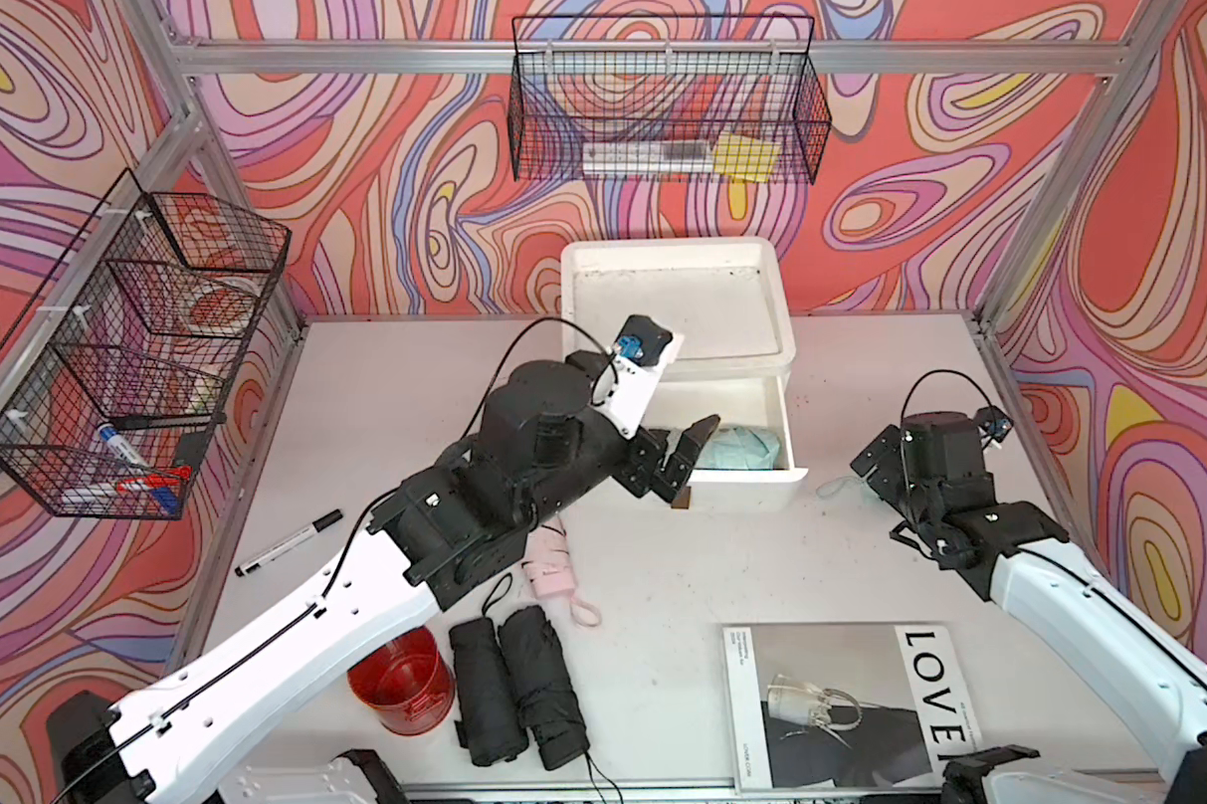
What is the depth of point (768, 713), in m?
0.790
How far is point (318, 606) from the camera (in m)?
0.443
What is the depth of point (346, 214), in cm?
111.5
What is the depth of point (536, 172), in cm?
107.2
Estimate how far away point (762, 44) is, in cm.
91.2
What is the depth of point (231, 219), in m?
0.850
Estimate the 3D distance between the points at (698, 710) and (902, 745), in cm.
21.8
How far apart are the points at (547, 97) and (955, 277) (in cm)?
73.3
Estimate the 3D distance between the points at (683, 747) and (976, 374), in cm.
74.5
